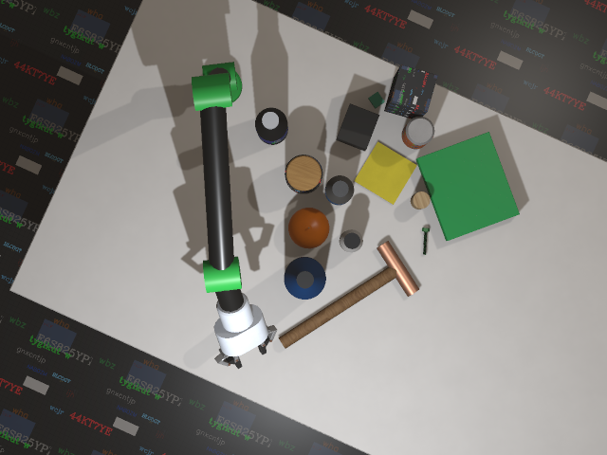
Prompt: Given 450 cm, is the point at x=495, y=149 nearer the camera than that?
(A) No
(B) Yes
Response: B

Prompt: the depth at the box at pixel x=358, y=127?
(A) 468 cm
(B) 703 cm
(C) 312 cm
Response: C

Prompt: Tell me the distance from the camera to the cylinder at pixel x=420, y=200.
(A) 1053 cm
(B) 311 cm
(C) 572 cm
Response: B

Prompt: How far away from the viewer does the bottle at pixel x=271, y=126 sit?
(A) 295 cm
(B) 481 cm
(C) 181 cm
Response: A

